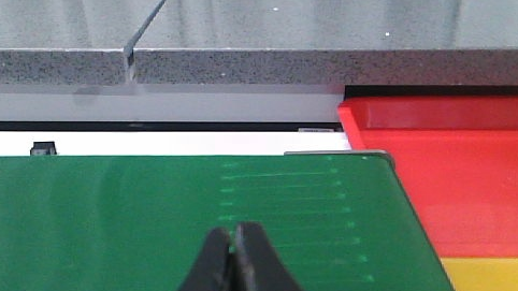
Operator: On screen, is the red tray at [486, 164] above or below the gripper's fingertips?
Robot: above
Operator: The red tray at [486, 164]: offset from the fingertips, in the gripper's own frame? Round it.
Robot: right 23 centimetres; down 14 centimetres; forward 36 centimetres
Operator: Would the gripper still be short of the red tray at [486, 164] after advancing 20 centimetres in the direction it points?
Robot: yes
